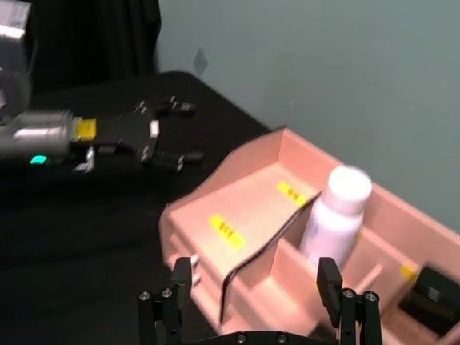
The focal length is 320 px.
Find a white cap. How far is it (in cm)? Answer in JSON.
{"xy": [346, 194], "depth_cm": 24.1}
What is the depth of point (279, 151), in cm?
43.0
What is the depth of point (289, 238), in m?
0.317
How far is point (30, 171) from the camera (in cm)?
50.5
